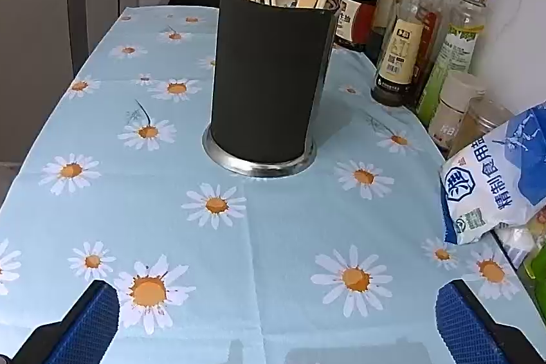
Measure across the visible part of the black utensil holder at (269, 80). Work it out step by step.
Real span ≈ 9.8 cm
Edges: (215, 73), (321, 90)
Apparent span = sqrt((321 - 215)^2 + (90 - 73)^2) = 107 px
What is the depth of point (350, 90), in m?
0.566
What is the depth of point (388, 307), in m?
0.281
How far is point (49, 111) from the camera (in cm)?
142.0
